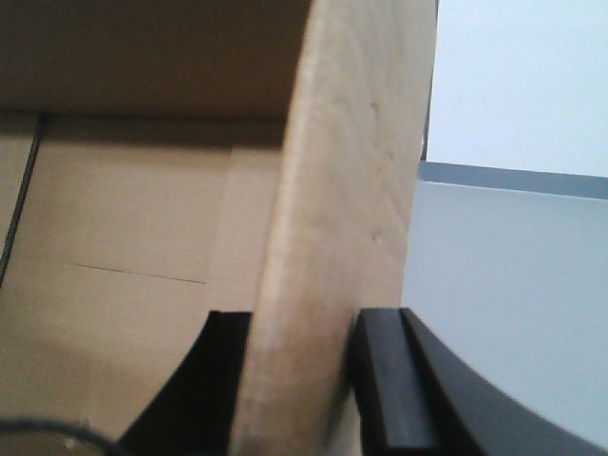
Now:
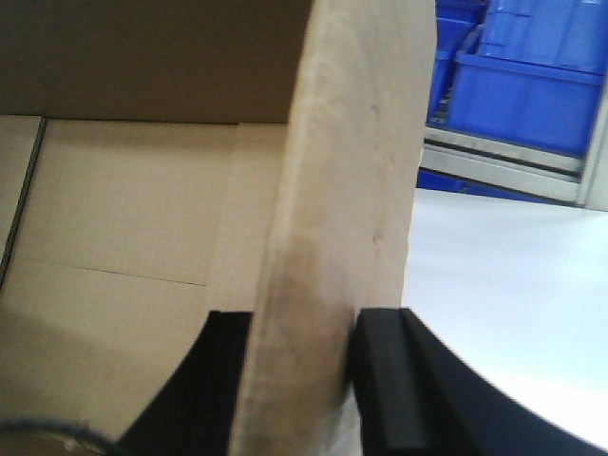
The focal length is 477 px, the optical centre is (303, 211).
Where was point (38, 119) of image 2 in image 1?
[37, 115]
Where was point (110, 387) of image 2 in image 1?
[111, 387]
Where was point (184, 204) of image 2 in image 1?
[185, 205]
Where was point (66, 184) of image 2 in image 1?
[67, 185]
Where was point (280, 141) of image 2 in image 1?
[281, 141]
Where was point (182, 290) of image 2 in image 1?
[183, 290]
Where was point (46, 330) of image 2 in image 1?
[47, 330]
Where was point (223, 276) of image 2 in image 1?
[224, 277]
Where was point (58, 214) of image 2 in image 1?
[59, 214]
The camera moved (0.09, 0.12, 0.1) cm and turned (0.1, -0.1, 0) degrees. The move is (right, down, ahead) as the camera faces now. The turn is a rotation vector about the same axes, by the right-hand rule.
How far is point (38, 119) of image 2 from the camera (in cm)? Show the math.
In image 1: (37, 115)
Lens distortion: small
With the camera's turn undone = (37, 115) rotated by (-0.1, 0.1, 0) degrees = (38, 116)
Disparity in y = 116 - 119 = -3 px, too small to triangulate
Depth by eye ≈ 42.8 cm
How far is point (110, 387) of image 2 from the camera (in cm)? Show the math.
In image 1: (111, 387)
Lens distortion: small
With the camera's turn undone = (111, 387) rotated by (-0.1, 0.1, 0) degrees = (112, 388)
Disparity in x = 112 - 110 = 2 px, too small to triangulate
Depth by eye ≈ 35.3 cm
